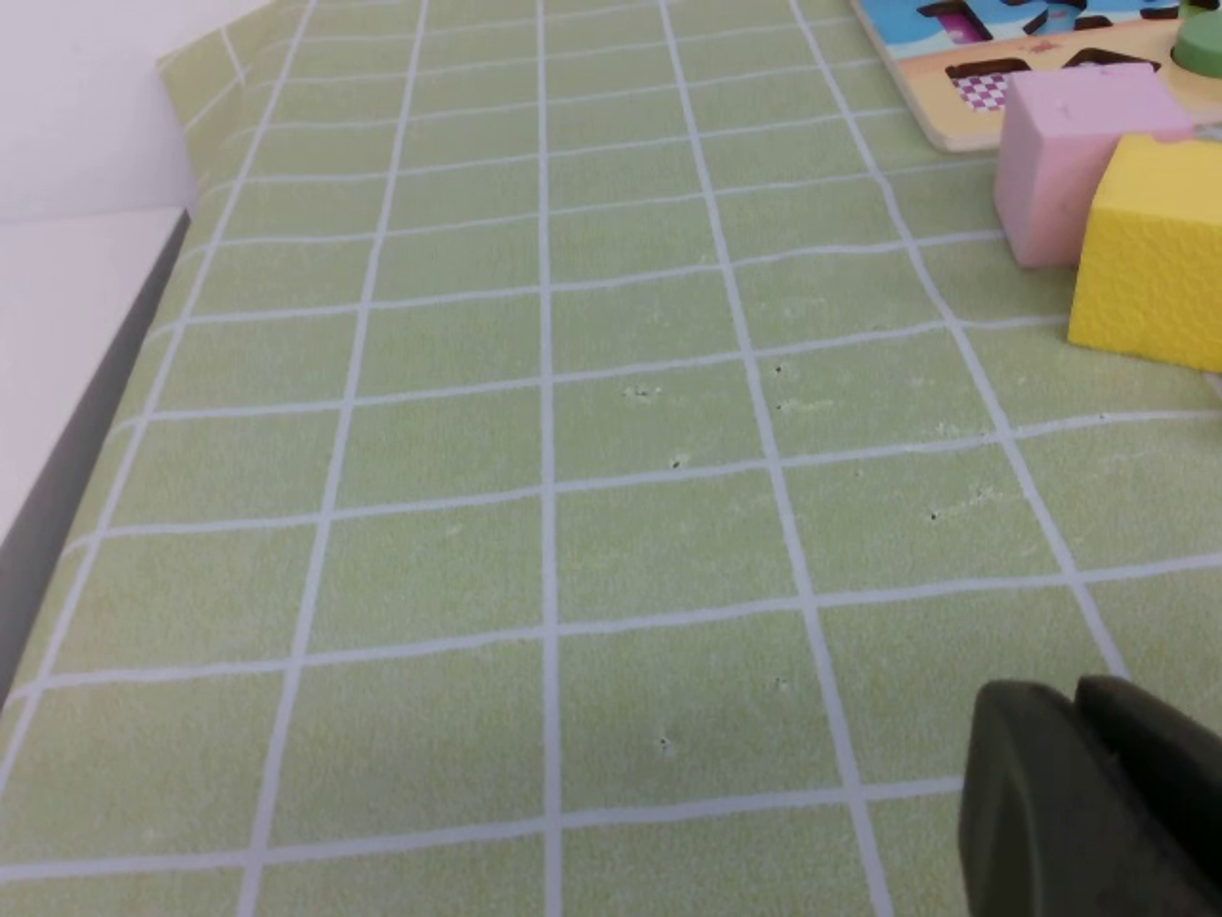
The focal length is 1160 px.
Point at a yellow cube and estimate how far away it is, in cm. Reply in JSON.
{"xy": [1148, 297], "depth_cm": 24.5}
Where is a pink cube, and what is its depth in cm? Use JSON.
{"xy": [1066, 123], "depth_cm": 26.6}
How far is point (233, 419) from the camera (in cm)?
27.1
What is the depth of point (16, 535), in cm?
37.9
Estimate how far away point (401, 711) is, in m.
0.200
